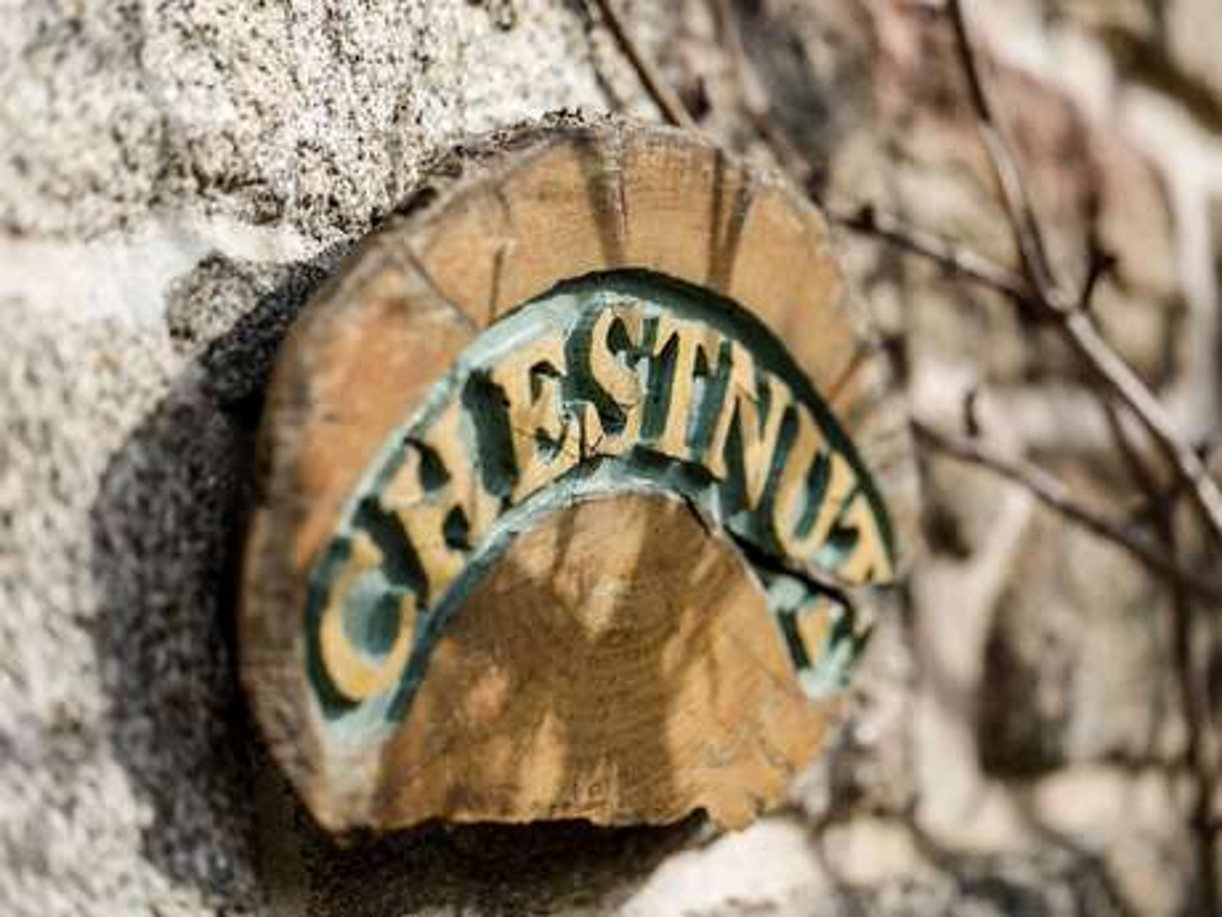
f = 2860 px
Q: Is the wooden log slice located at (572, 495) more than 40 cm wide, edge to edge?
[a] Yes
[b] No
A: [b] No
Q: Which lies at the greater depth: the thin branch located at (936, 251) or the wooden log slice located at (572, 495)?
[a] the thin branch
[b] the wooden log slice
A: [a] the thin branch
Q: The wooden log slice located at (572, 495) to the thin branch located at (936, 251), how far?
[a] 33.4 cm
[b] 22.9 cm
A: [a] 33.4 cm
